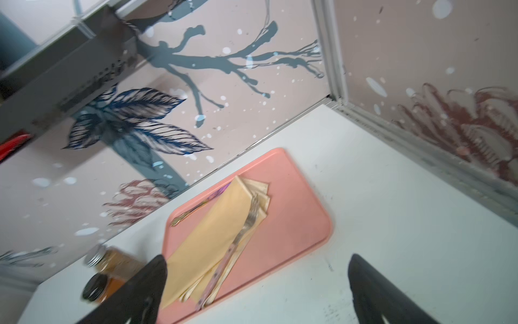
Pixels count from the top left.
[request] how far ahead along the gripper direction is the pink tray near (294, 225)
(A) 197 mm (B) 80 mm (C) 126 mm (D) 51 mm
[reply] (A) 197 mm
[request] Give the horizontal offset in the image from the fingertips to the pink tray near (294, 225).
(A) right by 68 mm (B) left by 68 mm
[reply] (A) right by 68 mm
